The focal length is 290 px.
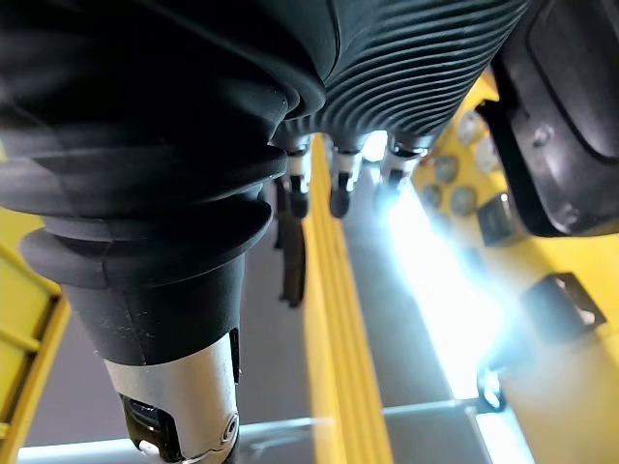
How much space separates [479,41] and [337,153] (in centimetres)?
8.2

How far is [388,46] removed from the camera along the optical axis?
0.235 feet

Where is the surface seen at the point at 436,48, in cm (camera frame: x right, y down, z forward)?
(3.4, -5.0, 7.4)

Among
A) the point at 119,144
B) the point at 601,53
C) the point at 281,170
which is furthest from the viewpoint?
the point at 601,53

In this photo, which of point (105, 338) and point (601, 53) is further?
point (601, 53)

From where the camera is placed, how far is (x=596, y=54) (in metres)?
0.17

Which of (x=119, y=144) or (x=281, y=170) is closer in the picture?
(x=119, y=144)

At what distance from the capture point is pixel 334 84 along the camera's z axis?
8.7cm

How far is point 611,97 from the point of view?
166 mm

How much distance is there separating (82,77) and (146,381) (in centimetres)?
6.8

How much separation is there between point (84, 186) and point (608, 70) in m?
0.26

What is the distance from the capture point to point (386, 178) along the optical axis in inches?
6.00

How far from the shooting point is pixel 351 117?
0.344 feet

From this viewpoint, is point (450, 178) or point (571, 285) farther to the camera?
point (450, 178)

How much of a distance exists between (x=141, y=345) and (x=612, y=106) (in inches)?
10.29

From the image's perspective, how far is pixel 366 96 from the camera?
0.312 feet

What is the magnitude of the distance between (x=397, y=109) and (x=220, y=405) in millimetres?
112

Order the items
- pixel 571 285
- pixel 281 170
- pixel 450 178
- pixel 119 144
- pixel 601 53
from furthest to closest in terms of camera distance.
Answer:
pixel 450 178 → pixel 571 285 → pixel 601 53 → pixel 281 170 → pixel 119 144

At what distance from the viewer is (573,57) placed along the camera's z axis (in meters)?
0.18

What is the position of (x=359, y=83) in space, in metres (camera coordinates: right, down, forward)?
(0.017, -0.048, 0.087)

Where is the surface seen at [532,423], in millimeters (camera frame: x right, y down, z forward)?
(485, 379, 609)

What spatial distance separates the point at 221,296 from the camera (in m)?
0.07
